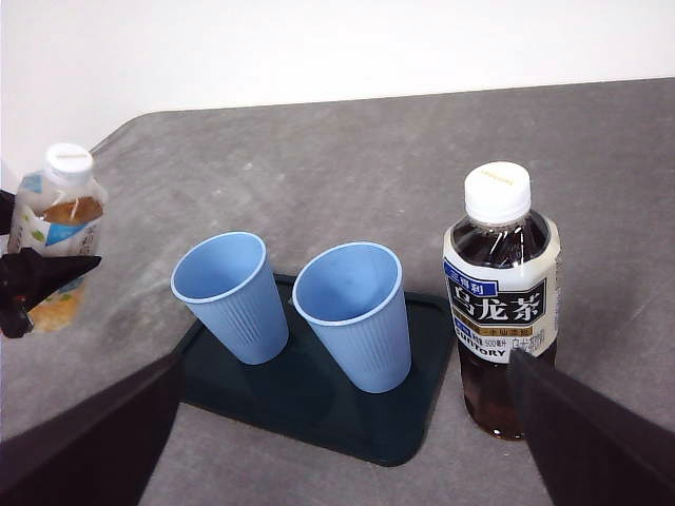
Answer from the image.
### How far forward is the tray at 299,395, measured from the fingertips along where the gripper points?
The tray at 299,395 is 223 millimeters ahead.

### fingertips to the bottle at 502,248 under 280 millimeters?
Yep.

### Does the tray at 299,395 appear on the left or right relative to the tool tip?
Confirmed: left.

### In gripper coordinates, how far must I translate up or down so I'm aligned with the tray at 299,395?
Shift 185 millimeters down.

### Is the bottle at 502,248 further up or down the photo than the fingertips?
The bottle at 502,248 is further up in the photo.

